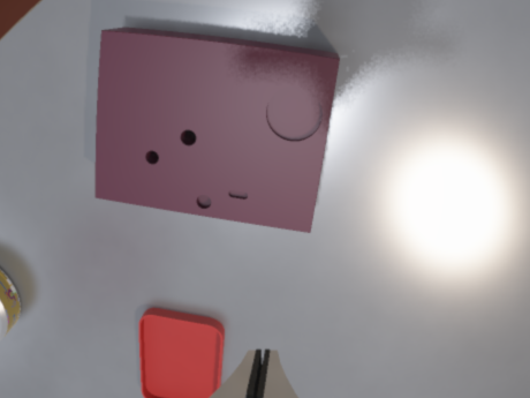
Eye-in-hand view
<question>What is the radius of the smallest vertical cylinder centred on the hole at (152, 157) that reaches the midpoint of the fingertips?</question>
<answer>Approximately 9.8 centimeters</answer>
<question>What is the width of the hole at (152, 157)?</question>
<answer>Approximately 1.0 centimeters</answer>
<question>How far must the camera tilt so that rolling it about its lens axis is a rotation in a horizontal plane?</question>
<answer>Approximately 22 deg</answer>
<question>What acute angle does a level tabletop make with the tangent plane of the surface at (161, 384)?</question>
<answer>Approximately 0 deg</answer>
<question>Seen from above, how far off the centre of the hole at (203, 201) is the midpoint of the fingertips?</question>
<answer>Approximately 6.9 centimeters</answer>
